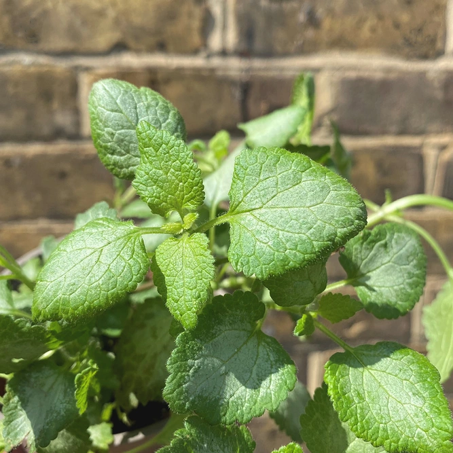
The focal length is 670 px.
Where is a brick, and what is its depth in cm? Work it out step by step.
Pixel: (183, 92)
Endpoints: (80, 81), (240, 104)
Size in the image = √((240 − 80)² + (104 − 81)²) = 162 px
Actual size ≈ 21.5 cm
Depth = focal length × actual size ÷ size in the image = 670 × 21.5 ÷ 162 = 88.9 cm
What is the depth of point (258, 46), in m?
0.873
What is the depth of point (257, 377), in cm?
49.9
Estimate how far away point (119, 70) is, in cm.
86.2
